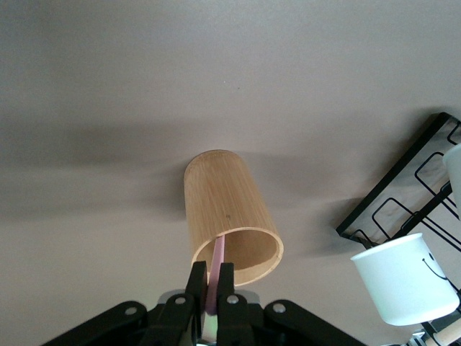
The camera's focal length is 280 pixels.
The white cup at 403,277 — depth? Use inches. About 12.4 inches from the camera.
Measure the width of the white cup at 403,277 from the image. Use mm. About 85 millimetres, judging by the image.
